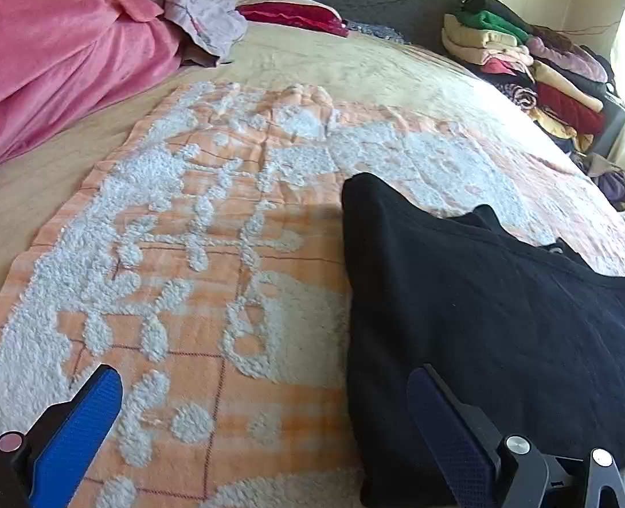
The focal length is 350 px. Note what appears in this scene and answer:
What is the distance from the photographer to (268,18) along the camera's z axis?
117.8cm

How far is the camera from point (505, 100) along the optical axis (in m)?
1.05

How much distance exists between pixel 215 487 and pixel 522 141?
34.52 inches

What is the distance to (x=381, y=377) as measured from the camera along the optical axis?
16.0cm

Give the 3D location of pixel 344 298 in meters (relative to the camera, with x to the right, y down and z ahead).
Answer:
(0.021, 0.028, 0.223)

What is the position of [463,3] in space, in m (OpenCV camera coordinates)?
(0.912, -1.406, 1.498)

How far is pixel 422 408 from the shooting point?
9.7 cm

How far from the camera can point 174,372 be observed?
16.2cm

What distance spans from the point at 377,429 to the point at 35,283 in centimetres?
21.3

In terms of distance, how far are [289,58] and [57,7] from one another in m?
0.57

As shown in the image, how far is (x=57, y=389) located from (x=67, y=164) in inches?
9.48

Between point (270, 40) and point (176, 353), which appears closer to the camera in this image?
point (176, 353)

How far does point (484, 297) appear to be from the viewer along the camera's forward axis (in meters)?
0.22

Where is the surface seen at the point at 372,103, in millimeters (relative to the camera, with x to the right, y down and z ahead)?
(108, -254, 560)

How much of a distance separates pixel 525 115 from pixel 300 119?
99.7 centimetres

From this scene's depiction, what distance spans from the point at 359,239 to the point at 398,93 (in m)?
0.58

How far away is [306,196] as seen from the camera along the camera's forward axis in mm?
297

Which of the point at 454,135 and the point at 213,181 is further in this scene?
the point at 454,135

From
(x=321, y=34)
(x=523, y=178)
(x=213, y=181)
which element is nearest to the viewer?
(x=213, y=181)

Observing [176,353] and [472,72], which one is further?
[472,72]

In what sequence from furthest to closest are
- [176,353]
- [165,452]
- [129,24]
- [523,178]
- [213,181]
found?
[523,178] > [129,24] > [213,181] > [176,353] > [165,452]

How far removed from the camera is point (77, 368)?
0.15 m

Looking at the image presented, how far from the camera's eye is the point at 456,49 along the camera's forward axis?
153.8 centimetres
